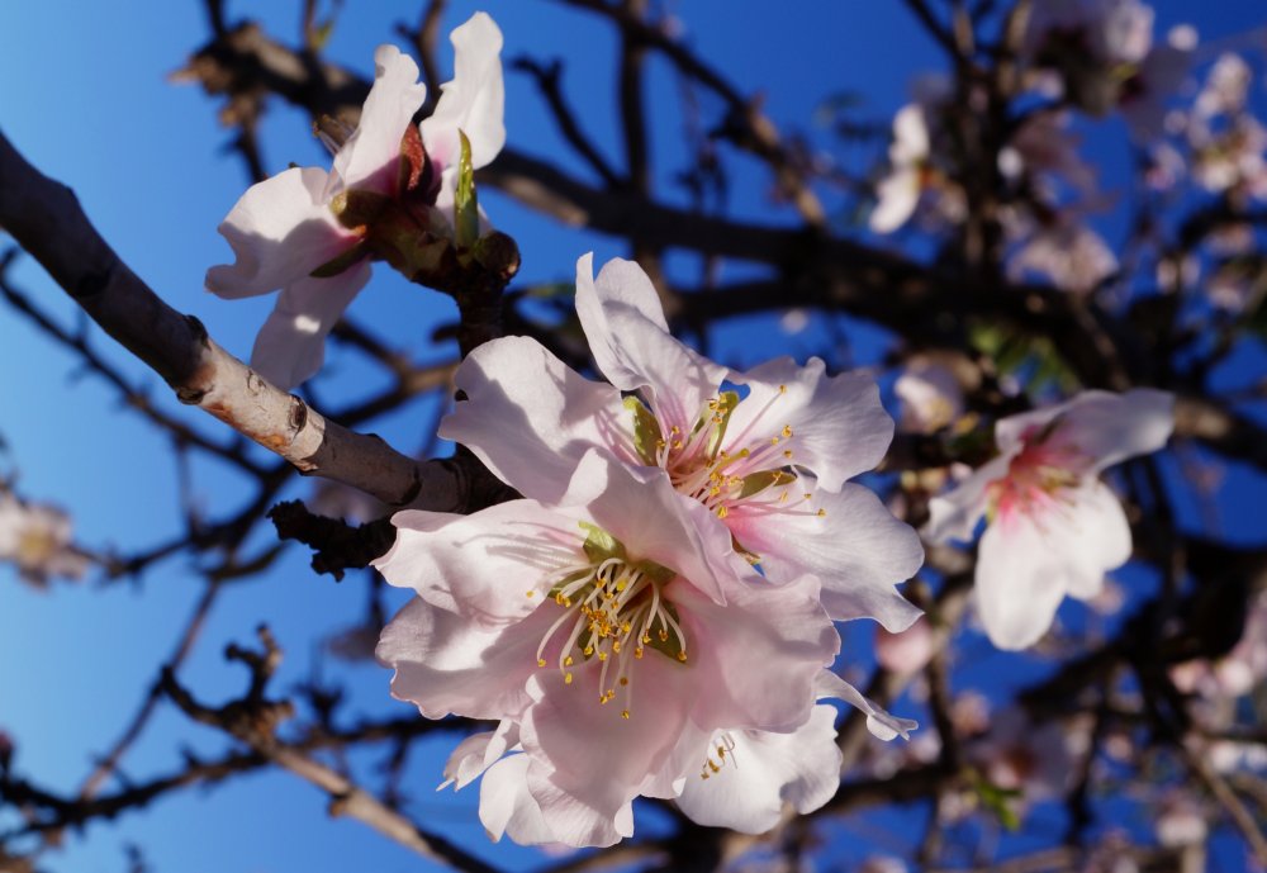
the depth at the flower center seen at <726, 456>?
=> Estimated at 0.101 meters.
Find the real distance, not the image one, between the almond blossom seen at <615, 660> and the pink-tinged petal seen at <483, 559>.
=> roughly 0.015 meters
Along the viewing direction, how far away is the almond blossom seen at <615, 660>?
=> That's 0.098 meters.
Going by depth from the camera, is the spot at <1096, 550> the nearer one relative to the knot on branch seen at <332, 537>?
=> No.
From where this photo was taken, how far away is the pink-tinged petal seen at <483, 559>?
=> The camera is 0.089 meters from the pink-tinged petal seen at <483, 559>.
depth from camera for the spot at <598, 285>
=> It's roughly 0.091 meters from the lens.
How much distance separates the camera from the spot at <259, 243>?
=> The camera is 0.100 meters from the spot at <259, 243>.
